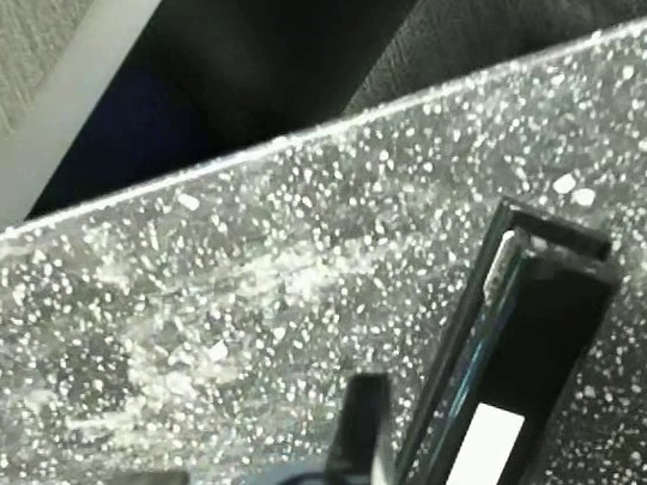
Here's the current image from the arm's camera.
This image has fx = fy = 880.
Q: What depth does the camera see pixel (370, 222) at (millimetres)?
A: 278 millimetres
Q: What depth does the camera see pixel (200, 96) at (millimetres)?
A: 392 millimetres
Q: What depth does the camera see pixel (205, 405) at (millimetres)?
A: 297 millimetres
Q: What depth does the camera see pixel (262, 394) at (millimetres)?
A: 292 millimetres
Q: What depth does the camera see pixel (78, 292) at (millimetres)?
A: 300 millimetres
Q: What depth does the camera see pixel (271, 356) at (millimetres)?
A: 290 millimetres
